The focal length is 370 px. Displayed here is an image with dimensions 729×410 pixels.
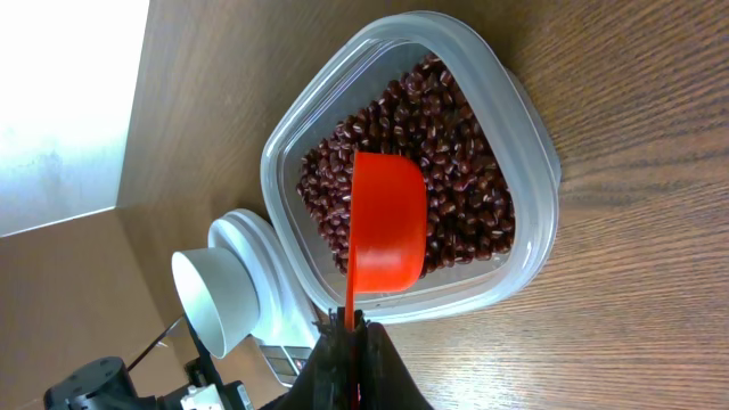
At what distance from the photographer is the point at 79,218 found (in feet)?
3.421

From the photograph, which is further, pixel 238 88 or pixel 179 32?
pixel 179 32

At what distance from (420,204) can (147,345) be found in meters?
1.173

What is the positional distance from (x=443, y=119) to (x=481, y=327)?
5.56 inches

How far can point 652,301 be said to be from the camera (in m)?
0.162

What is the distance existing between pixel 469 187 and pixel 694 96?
86 mm

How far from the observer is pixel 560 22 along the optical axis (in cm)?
15.8

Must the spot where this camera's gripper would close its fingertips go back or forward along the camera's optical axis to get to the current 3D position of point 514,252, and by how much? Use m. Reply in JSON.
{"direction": "forward", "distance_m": 0.028}

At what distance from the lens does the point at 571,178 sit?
0.565 ft

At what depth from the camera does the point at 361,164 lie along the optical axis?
13.6 centimetres

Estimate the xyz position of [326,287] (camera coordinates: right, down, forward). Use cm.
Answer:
(-2.1, 5.1, 22.6)

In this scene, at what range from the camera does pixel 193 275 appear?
42.5 centimetres

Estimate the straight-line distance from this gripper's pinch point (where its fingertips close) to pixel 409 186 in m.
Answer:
0.060

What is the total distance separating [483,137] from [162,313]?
112.0 cm

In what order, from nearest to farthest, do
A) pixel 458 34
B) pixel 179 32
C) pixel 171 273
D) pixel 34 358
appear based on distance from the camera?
pixel 458 34 < pixel 179 32 < pixel 171 273 < pixel 34 358

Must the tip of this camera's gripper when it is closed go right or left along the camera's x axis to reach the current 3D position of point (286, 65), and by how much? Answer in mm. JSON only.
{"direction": "left", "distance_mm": 62}

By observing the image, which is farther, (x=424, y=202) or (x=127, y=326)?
(x=127, y=326)

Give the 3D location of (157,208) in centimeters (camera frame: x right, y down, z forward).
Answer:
(-40.7, 1.0, 73.6)

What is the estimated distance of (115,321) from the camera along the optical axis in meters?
1.018

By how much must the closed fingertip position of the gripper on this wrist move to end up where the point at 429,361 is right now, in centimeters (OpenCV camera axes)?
(5.2, 8.4, 18.4)

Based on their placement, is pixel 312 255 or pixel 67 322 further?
pixel 67 322

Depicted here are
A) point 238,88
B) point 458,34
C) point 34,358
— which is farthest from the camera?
point 34,358

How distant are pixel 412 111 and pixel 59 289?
1181 millimetres

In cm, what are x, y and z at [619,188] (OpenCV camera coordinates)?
(11.2, -0.7, 15.9)

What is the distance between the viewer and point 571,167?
0.561 ft

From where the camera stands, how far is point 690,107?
0.136 metres
